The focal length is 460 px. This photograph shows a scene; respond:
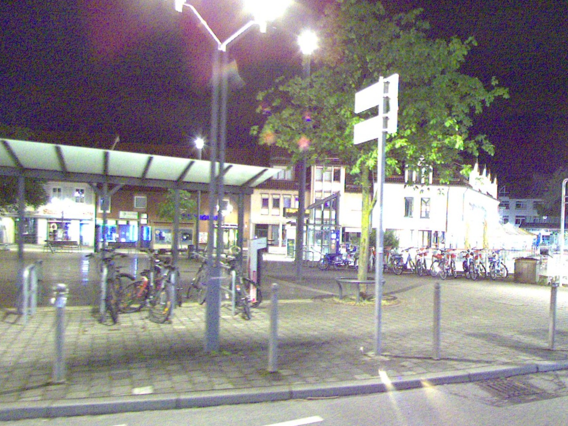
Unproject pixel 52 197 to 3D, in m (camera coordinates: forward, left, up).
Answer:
(49.12, 22.29, 1.35)

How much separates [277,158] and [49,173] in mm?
40104

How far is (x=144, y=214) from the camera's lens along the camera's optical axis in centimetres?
4823

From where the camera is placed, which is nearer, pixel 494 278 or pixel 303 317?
pixel 303 317

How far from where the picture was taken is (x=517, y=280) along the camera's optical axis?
48.8ft

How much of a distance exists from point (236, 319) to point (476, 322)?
4049 mm

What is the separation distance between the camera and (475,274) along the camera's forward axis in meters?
17.2

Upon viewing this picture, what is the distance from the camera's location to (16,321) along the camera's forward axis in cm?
726

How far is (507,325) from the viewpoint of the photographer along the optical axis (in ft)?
23.8

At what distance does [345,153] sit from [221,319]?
5.68 metres

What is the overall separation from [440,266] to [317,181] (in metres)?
30.5

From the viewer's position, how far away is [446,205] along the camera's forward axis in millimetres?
45643

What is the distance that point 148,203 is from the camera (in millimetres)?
48381

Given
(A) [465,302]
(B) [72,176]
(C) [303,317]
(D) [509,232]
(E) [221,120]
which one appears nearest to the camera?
(E) [221,120]

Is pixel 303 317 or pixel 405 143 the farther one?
pixel 405 143

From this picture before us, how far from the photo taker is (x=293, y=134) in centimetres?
974

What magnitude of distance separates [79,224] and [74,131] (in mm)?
10410

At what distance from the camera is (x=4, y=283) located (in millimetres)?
12171

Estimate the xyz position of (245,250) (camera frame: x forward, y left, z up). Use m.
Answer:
(10.29, 0.81, -0.80)

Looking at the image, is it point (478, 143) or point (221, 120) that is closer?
point (221, 120)

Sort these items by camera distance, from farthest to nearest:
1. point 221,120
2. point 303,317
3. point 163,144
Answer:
point 163,144 > point 303,317 > point 221,120

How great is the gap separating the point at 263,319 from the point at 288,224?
29.6 metres

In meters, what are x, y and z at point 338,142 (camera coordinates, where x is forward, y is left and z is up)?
(10.67, -1.27, 1.56)
